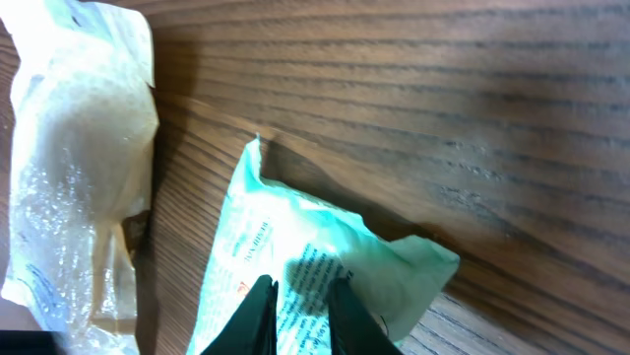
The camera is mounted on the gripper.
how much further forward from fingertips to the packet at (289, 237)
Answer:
1.2 centimetres
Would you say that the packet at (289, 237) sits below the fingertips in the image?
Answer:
no
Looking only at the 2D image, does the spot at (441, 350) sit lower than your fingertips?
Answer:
yes
